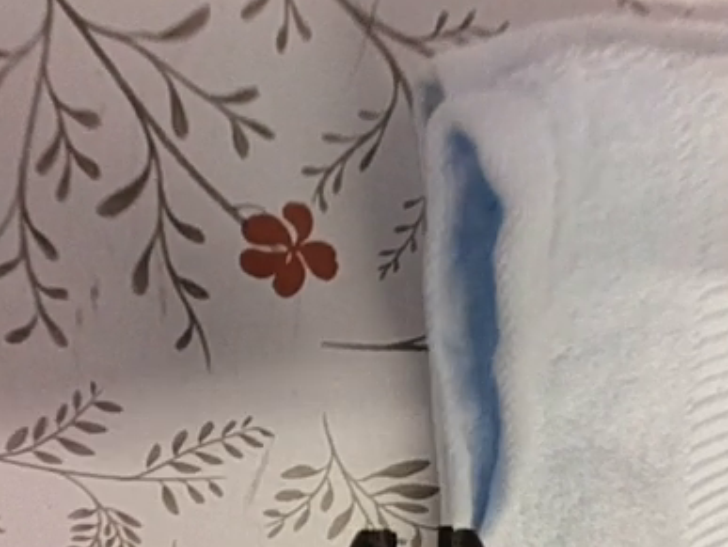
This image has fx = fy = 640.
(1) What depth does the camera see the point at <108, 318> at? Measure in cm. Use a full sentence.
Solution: From the viewpoint of this photo, the point at <108, 318> is 12.0 centimeters away.
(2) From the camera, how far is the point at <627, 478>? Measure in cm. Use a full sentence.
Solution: The point at <627, 478> appears at a camera distance of 14.2 centimeters.
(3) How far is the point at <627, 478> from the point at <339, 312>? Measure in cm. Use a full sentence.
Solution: Between the point at <627, 478> and the point at <339, 312>, the distance is 8.1 centimeters.
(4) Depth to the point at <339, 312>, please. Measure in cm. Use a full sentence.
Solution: Judging by eye, the point at <339, 312> is 12.9 centimeters from the camera.
